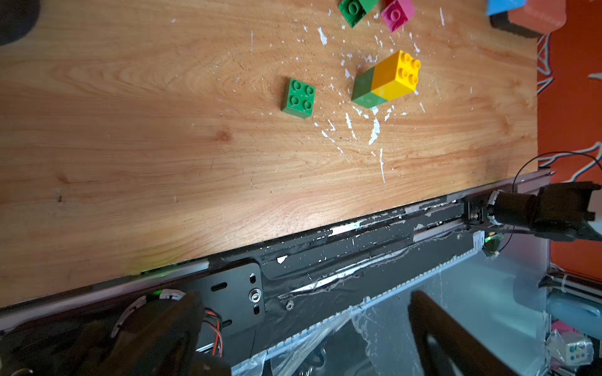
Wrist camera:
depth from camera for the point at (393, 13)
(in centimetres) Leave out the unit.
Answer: 29.5
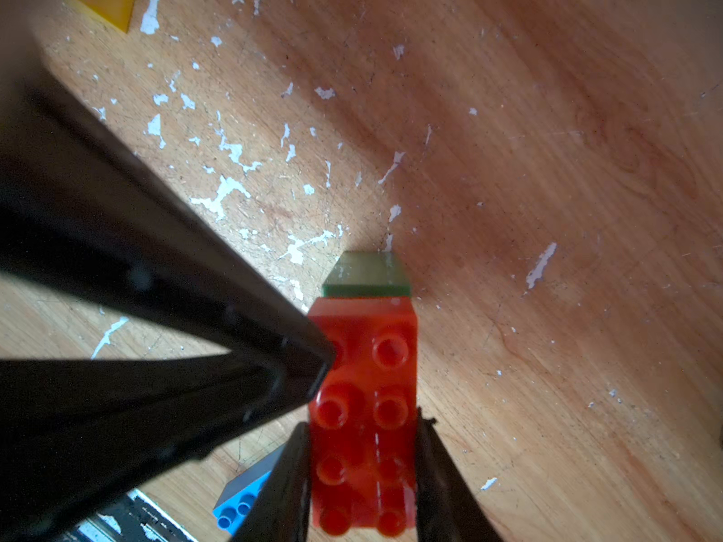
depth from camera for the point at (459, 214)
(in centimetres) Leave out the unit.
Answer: 17.3
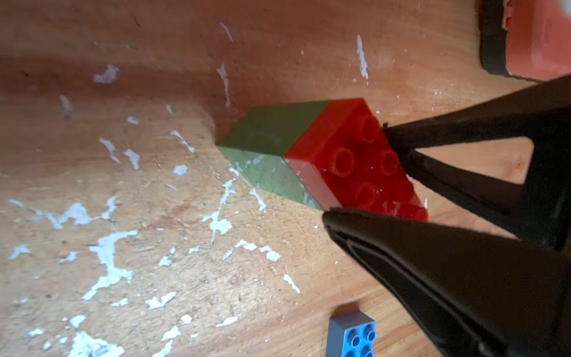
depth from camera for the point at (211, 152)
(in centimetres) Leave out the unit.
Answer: 18.9
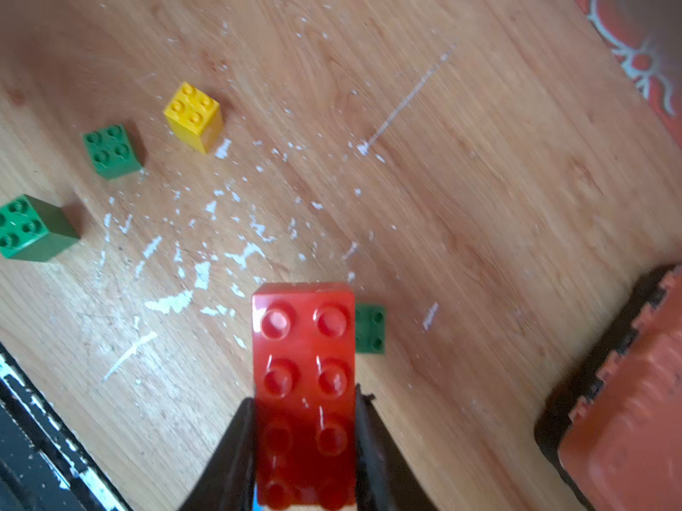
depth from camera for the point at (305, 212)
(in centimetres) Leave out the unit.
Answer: 27.4
